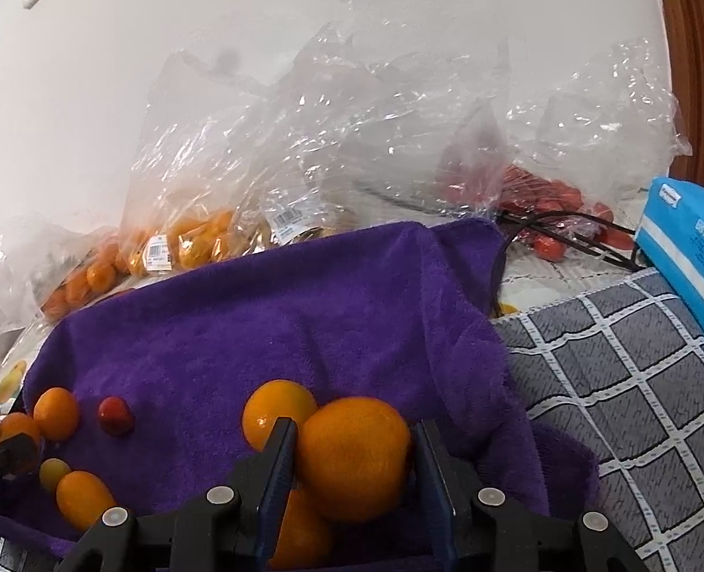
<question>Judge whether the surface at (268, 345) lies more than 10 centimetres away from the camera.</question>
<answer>Yes</answer>
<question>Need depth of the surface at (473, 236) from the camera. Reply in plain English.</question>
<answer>Along the camera's viewing axis, the surface at (473, 236) is 24.0 centimetres out.</answer>
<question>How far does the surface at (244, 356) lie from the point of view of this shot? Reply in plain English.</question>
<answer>The surface at (244, 356) appears at a camera distance of 20.8 centimetres.</answer>
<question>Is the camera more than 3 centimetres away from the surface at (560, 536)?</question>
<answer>Yes</answer>
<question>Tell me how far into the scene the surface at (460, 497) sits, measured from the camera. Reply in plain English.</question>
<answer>The scene depth at the surface at (460, 497) is 6.9 centimetres.</answer>
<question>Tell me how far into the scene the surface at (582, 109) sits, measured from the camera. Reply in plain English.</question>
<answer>The surface at (582, 109) sits 26.5 centimetres from the camera.</answer>
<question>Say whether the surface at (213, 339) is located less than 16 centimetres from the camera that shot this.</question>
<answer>No</answer>
